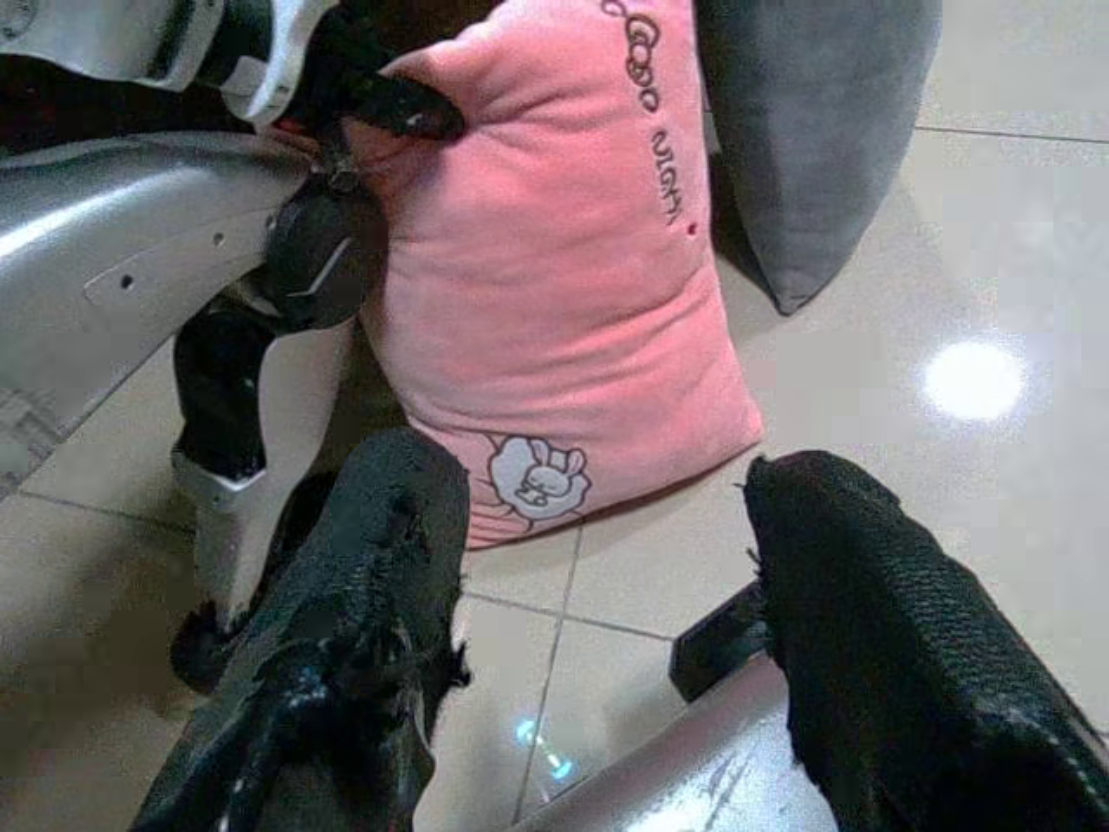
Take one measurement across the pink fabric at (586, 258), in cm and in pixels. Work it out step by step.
Physical span ≈ 22.4 cm
Edge pixels: (378, 293), (709, 238)
Apparent span = √((709 - 378)² + (293 - 238)²) = 336 px
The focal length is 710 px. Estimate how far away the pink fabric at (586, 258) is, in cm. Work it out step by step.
Distance = focal length · physical span / apparent span = 710 · 22.4 / 336 = 47.3 cm
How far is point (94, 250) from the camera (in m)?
0.276
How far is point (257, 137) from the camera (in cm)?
36.4
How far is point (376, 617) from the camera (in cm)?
6.4
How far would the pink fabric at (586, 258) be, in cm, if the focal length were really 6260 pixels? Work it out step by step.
Distance = focal length · physical span / apparent span = 6260 · 22.4 / 336 = 417.3 cm
